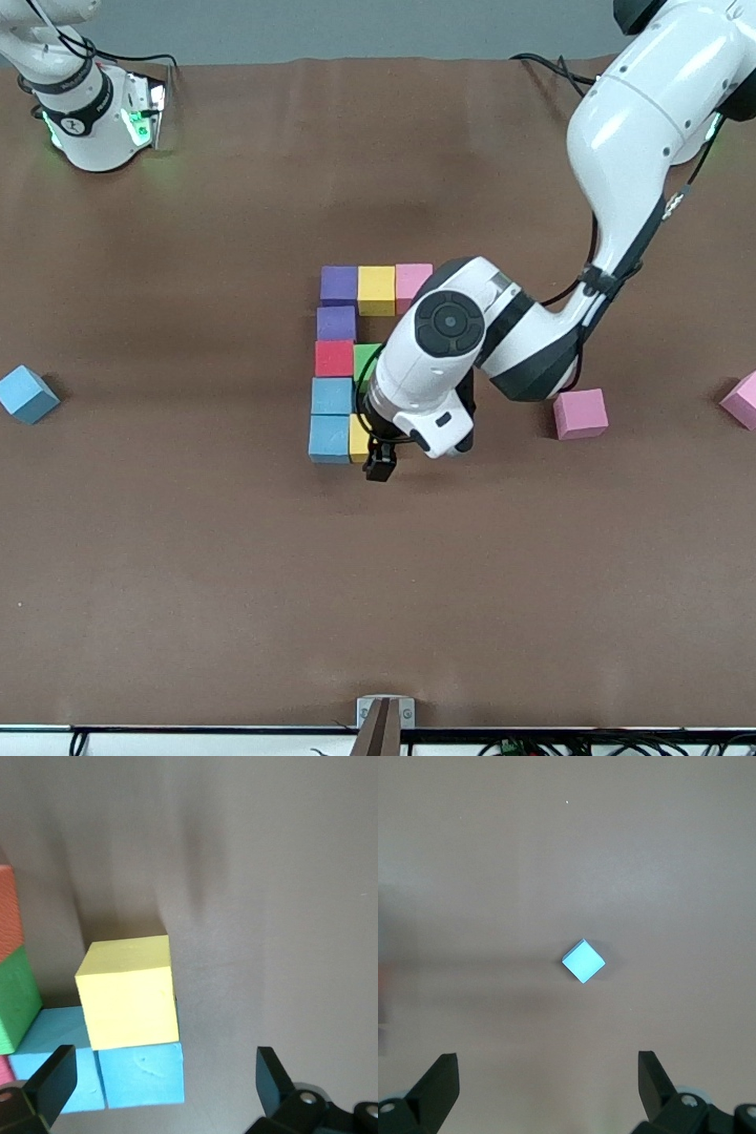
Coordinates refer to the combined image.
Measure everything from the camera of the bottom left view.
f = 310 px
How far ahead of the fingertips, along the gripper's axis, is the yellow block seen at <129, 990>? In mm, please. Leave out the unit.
23
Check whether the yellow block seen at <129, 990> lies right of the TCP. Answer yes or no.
No
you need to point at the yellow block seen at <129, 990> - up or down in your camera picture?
up
